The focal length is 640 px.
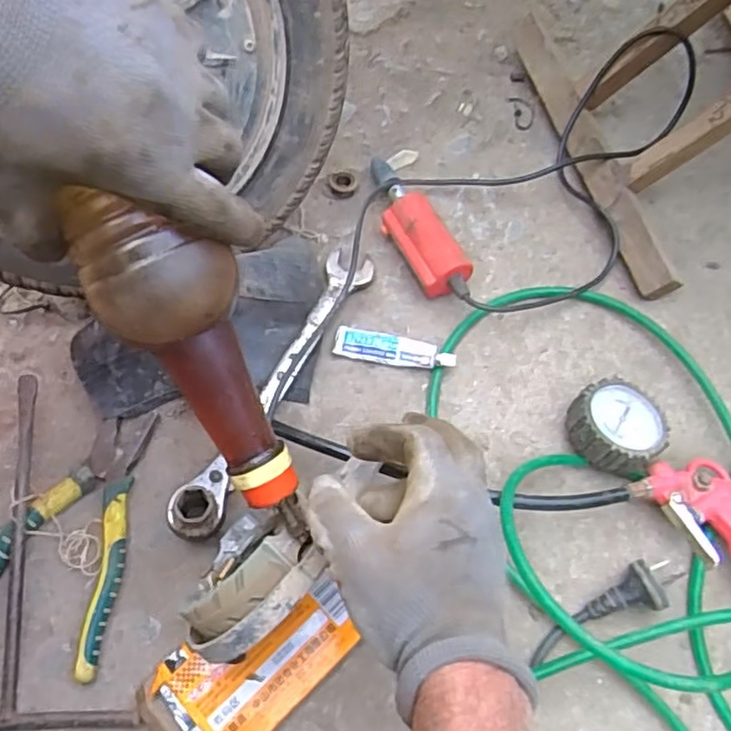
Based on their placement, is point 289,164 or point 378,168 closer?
point 289,164

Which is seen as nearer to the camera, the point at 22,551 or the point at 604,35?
the point at 22,551

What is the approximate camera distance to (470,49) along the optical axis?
0.70m

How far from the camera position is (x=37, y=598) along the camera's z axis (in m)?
0.44

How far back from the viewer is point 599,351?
1.850 feet

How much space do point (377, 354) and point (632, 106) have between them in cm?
42.5

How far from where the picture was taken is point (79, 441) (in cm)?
48.5

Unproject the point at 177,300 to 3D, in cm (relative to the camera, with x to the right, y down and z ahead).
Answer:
(-8.7, -3.0, 29.4)

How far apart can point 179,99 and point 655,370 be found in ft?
1.51

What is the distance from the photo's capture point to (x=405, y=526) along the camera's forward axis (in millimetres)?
301

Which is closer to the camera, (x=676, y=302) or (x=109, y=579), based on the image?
(x=109, y=579)

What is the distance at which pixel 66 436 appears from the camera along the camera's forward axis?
19.07 inches

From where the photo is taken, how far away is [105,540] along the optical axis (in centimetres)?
44.6

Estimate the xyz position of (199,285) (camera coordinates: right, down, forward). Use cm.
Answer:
(-7.9, -3.8, 30.1)

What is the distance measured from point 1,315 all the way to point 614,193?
21.59 inches

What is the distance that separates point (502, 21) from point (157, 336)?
61.8 centimetres

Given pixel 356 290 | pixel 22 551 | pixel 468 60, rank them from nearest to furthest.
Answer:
1. pixel 22 551
2. pixel 356 290
3. pixel 468 60

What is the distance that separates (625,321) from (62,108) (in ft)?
1.61

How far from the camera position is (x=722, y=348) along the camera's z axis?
0.58 m

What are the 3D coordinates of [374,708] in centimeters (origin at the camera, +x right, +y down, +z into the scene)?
(0.6, 23.6, 43.5)

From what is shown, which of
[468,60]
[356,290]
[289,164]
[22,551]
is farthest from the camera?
[468,60]

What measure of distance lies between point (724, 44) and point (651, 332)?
0.43 m

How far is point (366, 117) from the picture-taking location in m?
0.64
